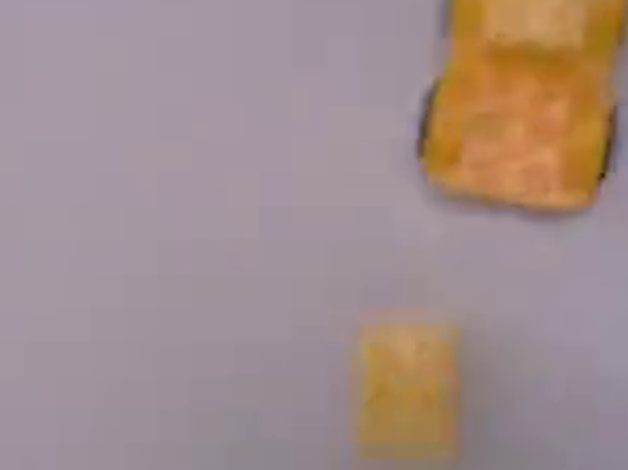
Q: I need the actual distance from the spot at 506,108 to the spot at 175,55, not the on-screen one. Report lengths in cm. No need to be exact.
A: Looks like 14 cm.
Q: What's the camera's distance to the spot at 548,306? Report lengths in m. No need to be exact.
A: Approximately 0.29 m.
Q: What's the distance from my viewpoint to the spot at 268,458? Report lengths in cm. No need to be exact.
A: I'd estimate 31 cm.
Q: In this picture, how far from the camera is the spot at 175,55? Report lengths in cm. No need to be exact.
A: That's 33 cm.
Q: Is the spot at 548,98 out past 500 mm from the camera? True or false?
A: False
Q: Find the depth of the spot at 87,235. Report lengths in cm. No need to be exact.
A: Estimated at 33 cm.
